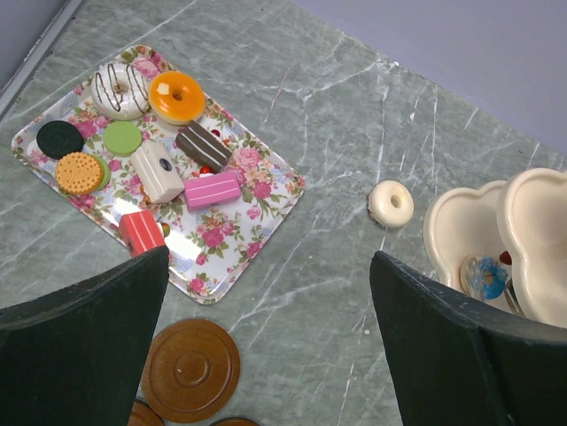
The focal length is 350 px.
Question: Suppose a fan blew on the orange doughnut at (175, 95) from the side that faces away from the centre of the picture. Which way would it get pushed, left or right?
Answer: Right.

Question: Moving the white doughnut at (391, 201) the greatest distance sideways to touch a side border, which border, left or right, would it touch?
Answer: Left.

Question: If you spun the picture half a turn, which of the white doughnut at (391, 201) or the orange doughnut at (175, 95) would sit higher in the frame?
Answer: The white doughnut.

Question: Does the orange doughnut at (175, 95) appear somewhere other than left of the photo's centre?
Answer: No.

Question: Reading the picture upward from its lower edge, which comes last, the orange doughnut at (175, 95) or the white doughnut at (391, 201)?
Answer: The orange doughnut.

Question: Turning the picture 90 degrees anticlockwise into portrait, which half would hold the white doughnut at (391, 201), the top or bottom?
Answer: Top.

